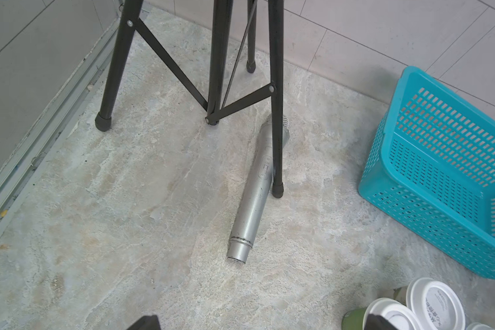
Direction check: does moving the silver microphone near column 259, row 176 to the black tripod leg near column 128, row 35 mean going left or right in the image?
left
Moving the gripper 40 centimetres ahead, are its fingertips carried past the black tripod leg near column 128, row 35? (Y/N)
Y
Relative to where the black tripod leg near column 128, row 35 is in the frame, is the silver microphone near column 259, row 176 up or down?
down
